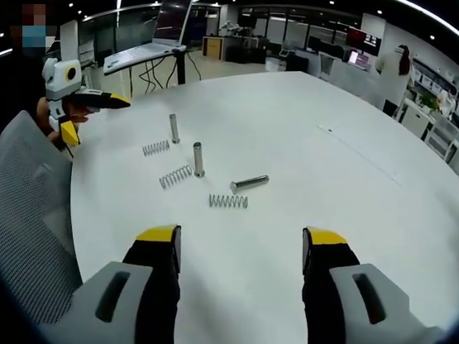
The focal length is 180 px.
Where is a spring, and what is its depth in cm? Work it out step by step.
Pixel: (223, 201)
Endpoints: (209, 200), (247, 202)
Size in pixels = √((247 - 209)² + (202 - 200)²) = 38 px
Actual size ≈ 5.3 cm
Depth = focal length × actual size / size in pixels = 180 × 5.3 / 38 = 25.1 cm
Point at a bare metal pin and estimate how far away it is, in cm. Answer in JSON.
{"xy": [175, 140], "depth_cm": 32.4}
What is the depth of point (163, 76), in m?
3.203
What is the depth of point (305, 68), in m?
3.878
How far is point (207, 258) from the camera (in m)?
0.171
